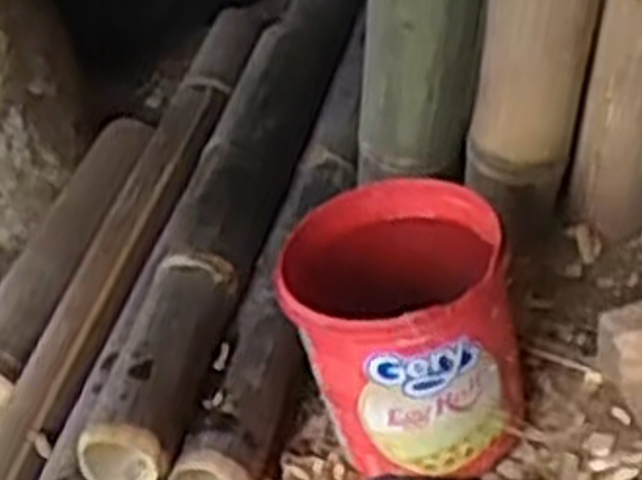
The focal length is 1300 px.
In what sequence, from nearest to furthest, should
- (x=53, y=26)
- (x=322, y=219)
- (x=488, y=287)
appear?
(x=488, y=287), (x=322, y=219), (x=53, y=26)

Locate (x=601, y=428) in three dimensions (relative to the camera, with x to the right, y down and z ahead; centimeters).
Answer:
(18.8, 12.6, 85.6)

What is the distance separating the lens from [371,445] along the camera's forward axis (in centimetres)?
83.4

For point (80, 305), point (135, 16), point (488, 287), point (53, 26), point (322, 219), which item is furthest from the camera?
point (135, 16)

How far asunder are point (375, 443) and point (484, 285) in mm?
135

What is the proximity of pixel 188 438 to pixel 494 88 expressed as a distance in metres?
0.322

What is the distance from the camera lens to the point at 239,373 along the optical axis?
887 mm

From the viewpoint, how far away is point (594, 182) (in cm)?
96.6

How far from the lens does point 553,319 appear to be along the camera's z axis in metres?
0.944

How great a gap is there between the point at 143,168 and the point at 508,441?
43.8 cm

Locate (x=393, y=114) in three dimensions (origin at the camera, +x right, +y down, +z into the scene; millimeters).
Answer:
(52, -90, 939)

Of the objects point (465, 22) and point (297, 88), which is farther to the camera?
point (297, 88)

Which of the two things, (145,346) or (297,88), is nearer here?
(145,346)

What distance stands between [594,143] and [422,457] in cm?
27.7

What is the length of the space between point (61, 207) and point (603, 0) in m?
0.483

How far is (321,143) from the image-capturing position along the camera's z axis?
3.511 ft

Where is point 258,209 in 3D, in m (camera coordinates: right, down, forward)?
(-0.046, -0.022, 0.985)

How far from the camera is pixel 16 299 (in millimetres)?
1005

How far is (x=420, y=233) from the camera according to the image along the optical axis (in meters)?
0.850

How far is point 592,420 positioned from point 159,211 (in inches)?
15.97

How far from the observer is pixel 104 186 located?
111.1 cm

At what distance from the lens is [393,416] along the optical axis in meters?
0.798

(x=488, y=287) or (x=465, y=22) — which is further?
(x=465, y=22)
